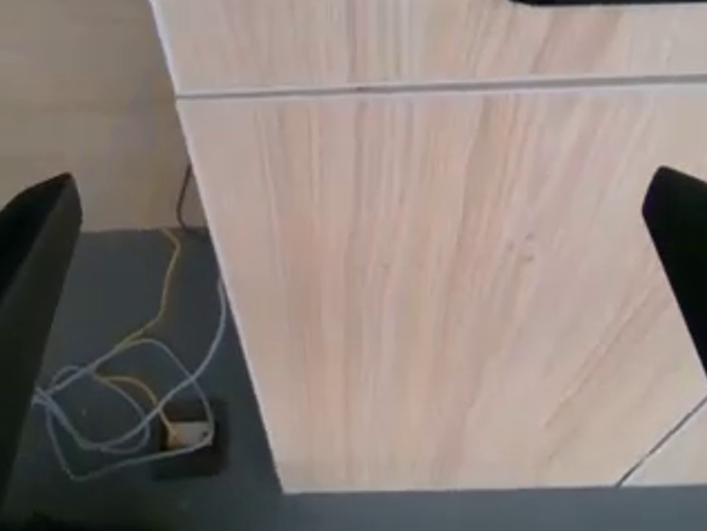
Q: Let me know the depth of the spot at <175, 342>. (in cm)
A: The camera is 127.7 centimeters from the spot at <175, 342>.
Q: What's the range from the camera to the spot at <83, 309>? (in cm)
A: I'd say 130.9 centimeters.
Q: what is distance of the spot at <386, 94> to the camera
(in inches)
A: 14.6 inches, roughly.
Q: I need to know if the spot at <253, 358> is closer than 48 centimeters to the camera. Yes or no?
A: No
